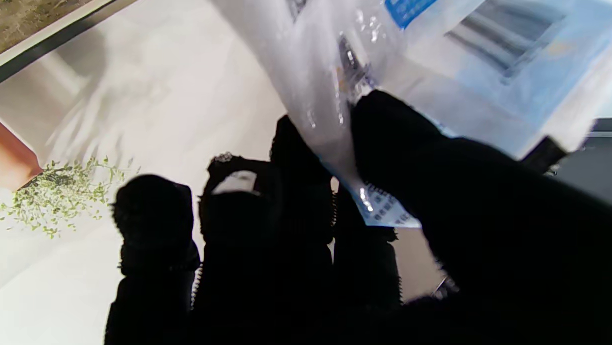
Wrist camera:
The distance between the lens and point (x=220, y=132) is 598 millimeters.
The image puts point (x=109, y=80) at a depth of 497 millimeters.
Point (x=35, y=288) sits 495 millimeters from the camera.
